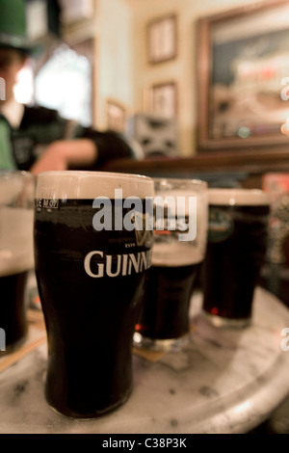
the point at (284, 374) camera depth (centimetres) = 37
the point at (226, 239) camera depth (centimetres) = 47
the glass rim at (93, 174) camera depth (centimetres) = 31
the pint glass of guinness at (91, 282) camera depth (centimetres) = 31
